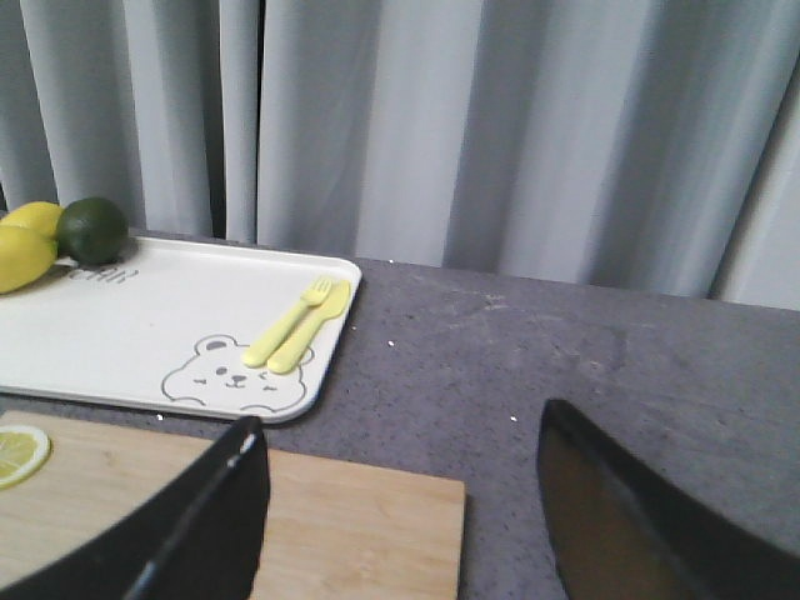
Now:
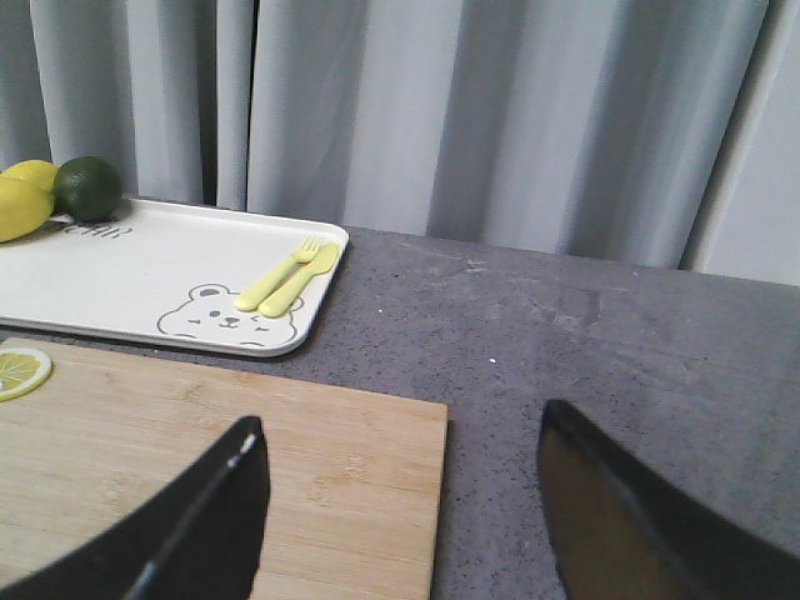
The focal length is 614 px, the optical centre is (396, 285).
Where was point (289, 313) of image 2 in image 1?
[298, 367]
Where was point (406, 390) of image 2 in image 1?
[421, 459]
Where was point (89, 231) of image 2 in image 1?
[94, 276]
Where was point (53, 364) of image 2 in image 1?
[51, 443]
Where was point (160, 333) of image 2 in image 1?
[164, 397]
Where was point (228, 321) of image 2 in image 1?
[235, 380]
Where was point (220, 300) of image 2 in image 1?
[227, 354]
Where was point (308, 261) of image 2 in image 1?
[319, 304]
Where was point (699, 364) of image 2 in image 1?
[734, 417]
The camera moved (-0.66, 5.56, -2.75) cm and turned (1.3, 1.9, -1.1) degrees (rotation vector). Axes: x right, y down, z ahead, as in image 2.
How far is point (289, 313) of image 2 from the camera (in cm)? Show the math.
In image 1: (298, 367)
Lens distortion: small
Without the rotation = (298, 367) rotated by (-1.3, -1.9, 1.1) degrees = (275, 380)
Disparity in y = 380 - 313 = 67 px
Pixels from centre = 380 - 285 = 95 px
Depth = (focal length * move down - pixels from centre * move ahead) / disparity = (614 * 5.56 - 95 * (-2.75)) / 67 = (3413.84 - (-261.25)) / 67 = 3675.09 / 67 = 54.9 cm
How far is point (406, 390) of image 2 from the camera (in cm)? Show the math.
In image 1: (421, 459)
Lens distortion: small
Without the rotation = (421, 459) rotated by (-1.3, -1.9, 1.1) degrees = (397, 474)
Disparity in y = 474 - 390 = 84 px
Pixels from centre = 474 - 285 = 189 px
Depth = (focal length * move down - pixels from centre * move ahead) / disparity = (614 * 5.56 - 189 * (-2.75)) / 84 = (3413.84 - (-519.75)) / 84 = 3933.59 / 84 = 46.8 cm
